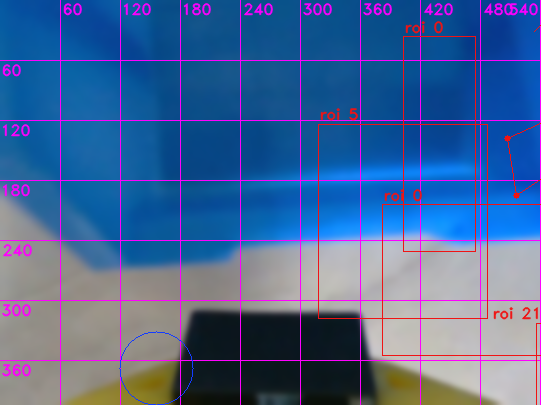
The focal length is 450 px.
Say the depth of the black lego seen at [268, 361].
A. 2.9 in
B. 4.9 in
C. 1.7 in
A

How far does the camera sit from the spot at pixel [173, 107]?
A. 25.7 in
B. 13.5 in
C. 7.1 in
C

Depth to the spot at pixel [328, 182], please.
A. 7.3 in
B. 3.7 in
A

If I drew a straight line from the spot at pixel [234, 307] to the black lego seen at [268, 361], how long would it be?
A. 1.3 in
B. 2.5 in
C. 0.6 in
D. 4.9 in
D

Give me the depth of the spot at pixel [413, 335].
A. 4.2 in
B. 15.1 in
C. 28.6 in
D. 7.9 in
D

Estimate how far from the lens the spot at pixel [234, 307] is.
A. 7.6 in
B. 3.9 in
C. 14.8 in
A

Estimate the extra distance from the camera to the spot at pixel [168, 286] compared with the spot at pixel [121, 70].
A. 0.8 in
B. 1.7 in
B

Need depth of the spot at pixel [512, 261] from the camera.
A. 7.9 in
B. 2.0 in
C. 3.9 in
A

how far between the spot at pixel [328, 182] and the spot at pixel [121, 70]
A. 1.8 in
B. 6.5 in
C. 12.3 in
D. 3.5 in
D

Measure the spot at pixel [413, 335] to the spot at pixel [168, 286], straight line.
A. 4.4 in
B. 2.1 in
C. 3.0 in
A

